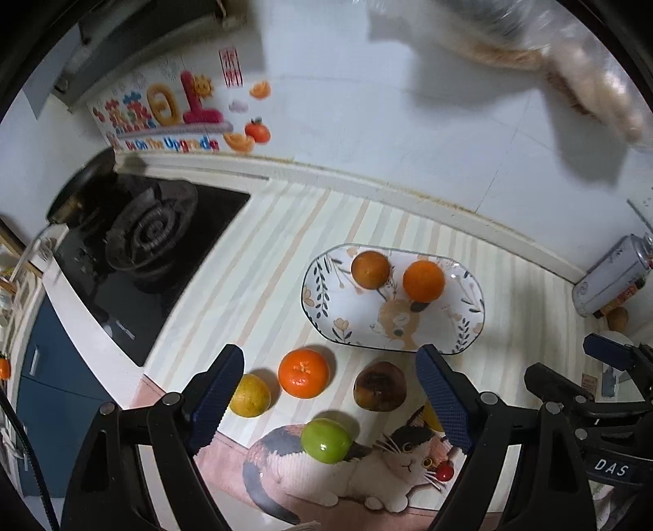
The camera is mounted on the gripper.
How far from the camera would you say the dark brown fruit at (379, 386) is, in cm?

26.0 cm

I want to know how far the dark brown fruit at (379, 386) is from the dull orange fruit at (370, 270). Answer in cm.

15.2 cm

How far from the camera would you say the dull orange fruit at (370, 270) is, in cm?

33.6 cm

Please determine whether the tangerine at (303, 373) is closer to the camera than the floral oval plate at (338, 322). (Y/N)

Y

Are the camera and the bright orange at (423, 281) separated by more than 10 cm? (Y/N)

Y

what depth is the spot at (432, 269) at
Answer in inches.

13.1 in

